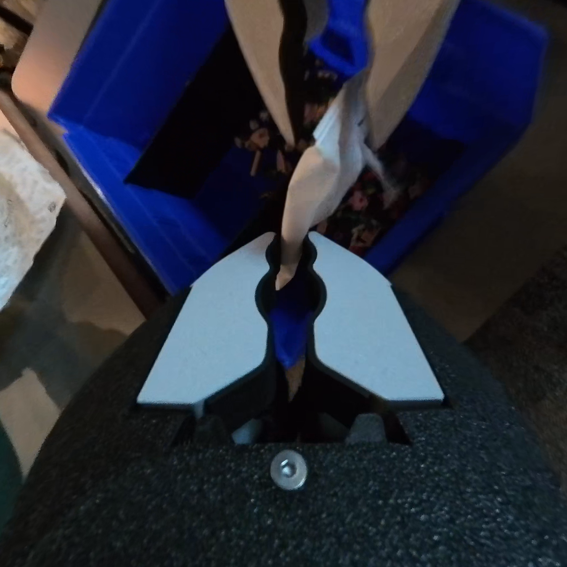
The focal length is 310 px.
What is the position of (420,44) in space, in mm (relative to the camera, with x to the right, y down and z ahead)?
(41, -71, 84)

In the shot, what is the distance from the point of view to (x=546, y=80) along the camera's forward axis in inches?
7.48

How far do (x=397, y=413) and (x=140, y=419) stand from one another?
51mm

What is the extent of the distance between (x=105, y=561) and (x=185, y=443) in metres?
0.021

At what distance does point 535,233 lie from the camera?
0.646 feet

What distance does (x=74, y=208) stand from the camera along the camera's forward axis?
371mm

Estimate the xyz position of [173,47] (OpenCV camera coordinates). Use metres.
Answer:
(-0.104, -0.225, 0.274)

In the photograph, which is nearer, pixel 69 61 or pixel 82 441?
pixel 82 441

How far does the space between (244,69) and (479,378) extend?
0.274m

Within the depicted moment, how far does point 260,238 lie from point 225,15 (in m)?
0.295

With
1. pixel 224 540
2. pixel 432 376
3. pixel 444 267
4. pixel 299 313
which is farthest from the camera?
pixel 299 313

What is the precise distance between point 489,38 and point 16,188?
50.7 cm

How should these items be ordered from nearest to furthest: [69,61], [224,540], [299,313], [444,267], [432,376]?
[224,540], [432,376], [444,267], [299,313], [69,61]

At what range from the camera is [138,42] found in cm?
25.6

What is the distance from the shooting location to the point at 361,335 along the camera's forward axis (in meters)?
0.079

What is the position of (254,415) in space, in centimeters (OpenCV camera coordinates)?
(-0.7, 3.2, 8.0)

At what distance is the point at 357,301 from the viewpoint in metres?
0.089

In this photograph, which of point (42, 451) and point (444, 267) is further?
point (444, 267)

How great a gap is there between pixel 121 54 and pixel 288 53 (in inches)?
9.55

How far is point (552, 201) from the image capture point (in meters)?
0.192

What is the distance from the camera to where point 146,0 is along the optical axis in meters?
0.239

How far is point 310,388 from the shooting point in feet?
0.261
